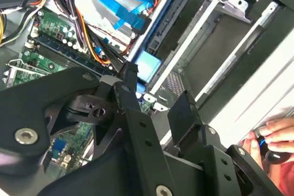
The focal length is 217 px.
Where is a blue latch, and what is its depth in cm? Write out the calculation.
Pixel: (146, 66)
Edge pixels: (135, 60), (155, 72)
Size in the image = √((155 - 135)² + (72 - 60)²) = 23 px
Actual size ≈ 2.3 cm
Distance from the camera = focal length × actual size / size in the image = 217 × 2.3 / 23 = 21.7 cm
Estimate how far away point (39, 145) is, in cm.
6.5
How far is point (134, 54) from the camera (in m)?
0.22
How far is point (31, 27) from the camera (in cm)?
34.7
